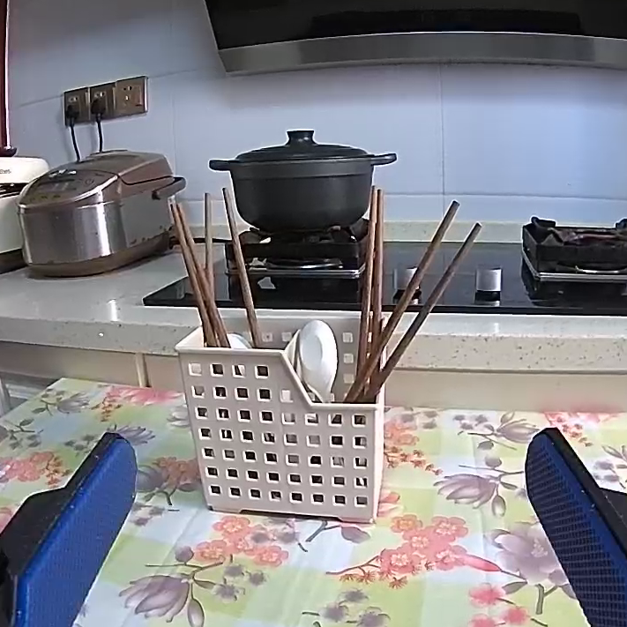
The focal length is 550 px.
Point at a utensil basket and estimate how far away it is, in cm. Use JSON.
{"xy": [272, 451], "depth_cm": 39.2}
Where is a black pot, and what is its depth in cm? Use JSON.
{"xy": [307, 183], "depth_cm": 77.2}
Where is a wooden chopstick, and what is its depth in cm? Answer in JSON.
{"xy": [252, 319], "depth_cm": 44.3}
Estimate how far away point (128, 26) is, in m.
1.140
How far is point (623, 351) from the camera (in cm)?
50.6
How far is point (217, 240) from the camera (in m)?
1.141
